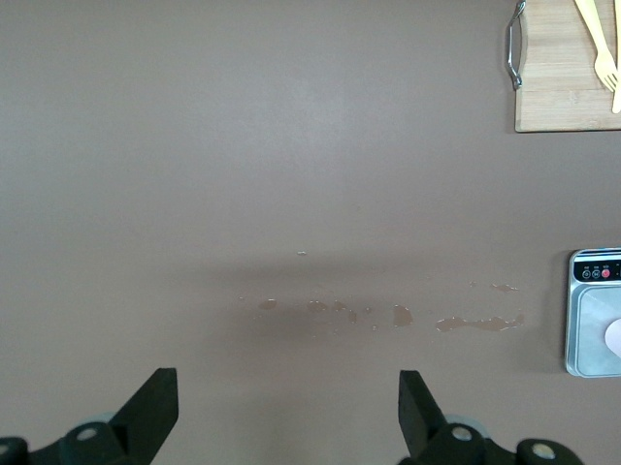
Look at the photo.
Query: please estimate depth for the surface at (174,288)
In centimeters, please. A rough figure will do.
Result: 58
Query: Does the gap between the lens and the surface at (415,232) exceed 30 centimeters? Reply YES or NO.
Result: YES
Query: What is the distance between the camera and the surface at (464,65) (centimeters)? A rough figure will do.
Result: 53
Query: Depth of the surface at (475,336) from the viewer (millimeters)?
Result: 591
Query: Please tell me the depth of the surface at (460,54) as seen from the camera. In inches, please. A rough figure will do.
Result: 21
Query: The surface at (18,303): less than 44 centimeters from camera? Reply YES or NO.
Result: NO
